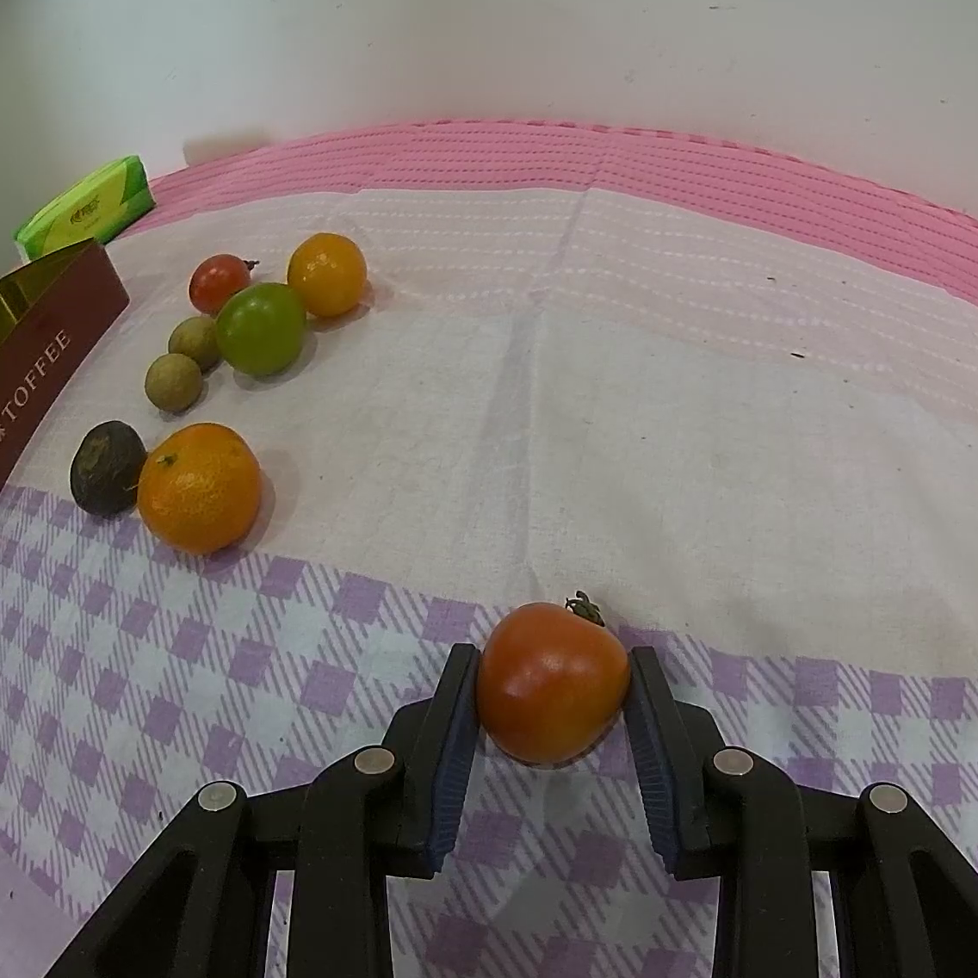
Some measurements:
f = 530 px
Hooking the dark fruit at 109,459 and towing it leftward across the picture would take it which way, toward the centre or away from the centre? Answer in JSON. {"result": "away from the centre"}
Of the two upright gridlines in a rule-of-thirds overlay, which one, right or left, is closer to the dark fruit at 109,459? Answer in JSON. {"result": "left"}
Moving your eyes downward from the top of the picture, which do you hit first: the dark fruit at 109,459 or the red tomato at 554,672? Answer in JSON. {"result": "the dark fruit"}
